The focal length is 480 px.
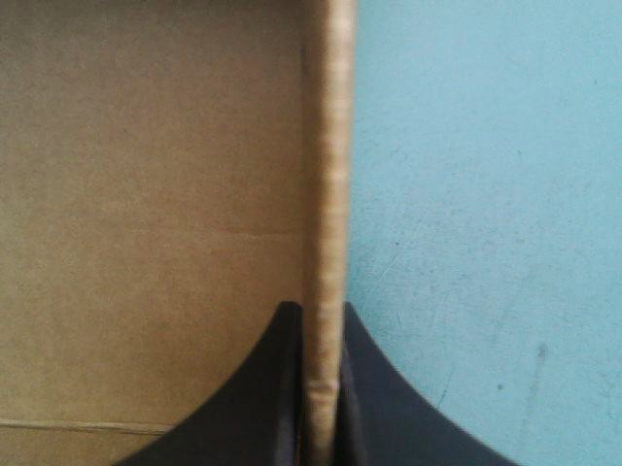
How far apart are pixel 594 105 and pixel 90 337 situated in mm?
385

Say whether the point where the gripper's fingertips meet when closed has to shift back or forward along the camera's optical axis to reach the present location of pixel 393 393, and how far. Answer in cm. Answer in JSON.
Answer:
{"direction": "back", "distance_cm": 4.3}

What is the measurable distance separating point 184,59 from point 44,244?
0.088 metres

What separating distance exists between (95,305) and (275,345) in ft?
0.383

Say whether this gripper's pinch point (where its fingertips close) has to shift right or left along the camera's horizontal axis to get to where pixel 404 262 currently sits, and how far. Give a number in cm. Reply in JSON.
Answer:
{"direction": "right", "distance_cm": 6.9}

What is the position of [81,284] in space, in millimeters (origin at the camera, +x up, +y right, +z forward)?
(-28, -87, 184)

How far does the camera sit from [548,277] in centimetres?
34.3

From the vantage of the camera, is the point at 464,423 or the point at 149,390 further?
the point at 464,423

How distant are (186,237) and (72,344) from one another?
0.066 metres

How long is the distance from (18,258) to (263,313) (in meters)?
0.096

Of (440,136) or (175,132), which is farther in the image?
(440,136)

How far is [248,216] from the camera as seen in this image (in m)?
0.168

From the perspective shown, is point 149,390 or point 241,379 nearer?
point 241,379

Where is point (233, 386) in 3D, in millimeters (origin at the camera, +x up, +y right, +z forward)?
(-29, -13, 80)

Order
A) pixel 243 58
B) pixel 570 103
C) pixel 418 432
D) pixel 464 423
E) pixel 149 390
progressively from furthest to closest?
pixel 570 103 > pixel 464 423 > pixel 149 390 > pixel 243 58 > pixel 418 432

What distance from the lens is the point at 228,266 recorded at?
174 mm

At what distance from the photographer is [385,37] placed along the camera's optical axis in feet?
1.356

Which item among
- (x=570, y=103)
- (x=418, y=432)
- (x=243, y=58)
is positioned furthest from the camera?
(x=570, y=103)

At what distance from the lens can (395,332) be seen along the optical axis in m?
0.339

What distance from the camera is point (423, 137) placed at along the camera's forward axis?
382 millimetres

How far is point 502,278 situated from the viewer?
13.57 inches

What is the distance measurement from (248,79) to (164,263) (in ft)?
0.241

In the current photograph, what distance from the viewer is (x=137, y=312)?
183 mm

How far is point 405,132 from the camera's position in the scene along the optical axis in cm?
38.5

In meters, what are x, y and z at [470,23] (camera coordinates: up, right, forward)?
(0.158, 0.137, 0.410)

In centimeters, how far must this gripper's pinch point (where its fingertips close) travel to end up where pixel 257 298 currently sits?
5.7

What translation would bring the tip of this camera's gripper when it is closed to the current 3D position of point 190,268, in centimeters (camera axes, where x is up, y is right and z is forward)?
(1.1, -4.5, 5.4)
